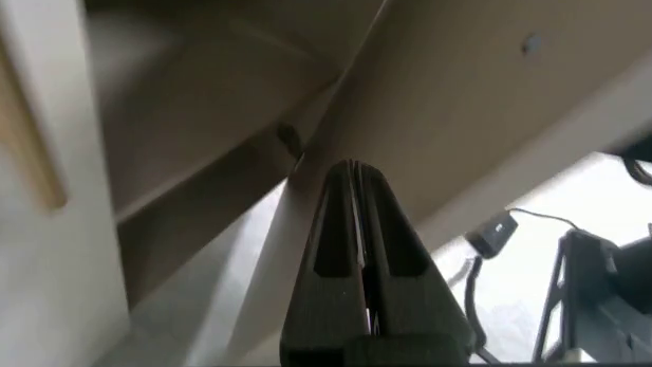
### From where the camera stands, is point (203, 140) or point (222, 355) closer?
point (203, 140)

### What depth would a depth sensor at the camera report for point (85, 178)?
0.20m

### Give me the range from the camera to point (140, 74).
0.37m

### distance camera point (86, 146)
0.19m

